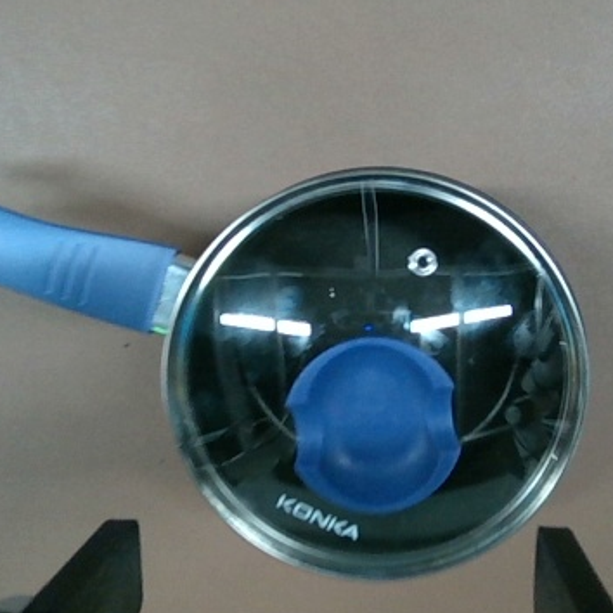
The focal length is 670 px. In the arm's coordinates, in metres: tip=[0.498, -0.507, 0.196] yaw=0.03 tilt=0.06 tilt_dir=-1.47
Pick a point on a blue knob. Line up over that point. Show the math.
Blue knob: at (373, 423)
Going straight down, the gripper lands at: (350, 460)
Error right in the image ≈ 0.007 m
Error up in the image ≈ 0.012 m
Image right, in the arm's axes = (cos(yaw), sin(yaw)) = (cos(0.03), sin(0.03)) = (1.000, 0.030)
Image up, in the arm's axes = (-sin(yaw), cos(yaw)) = (-0.030, 1.000)
Move = error right × image right + error up × image up = 0.007 × (1.000, 0.030) + 0.012 × (-0.030, 1.000) = (0.007, 0.012) m
Target = tip + move = (0.498, -0.507) + (0.007, 0.012) = (0.505, -0.495) m
Distance to move = √(0.007² + 0.012²) = 0.014 m
Lined up before the move (within 0.02 m)? 0.014 < 0.02, so yes
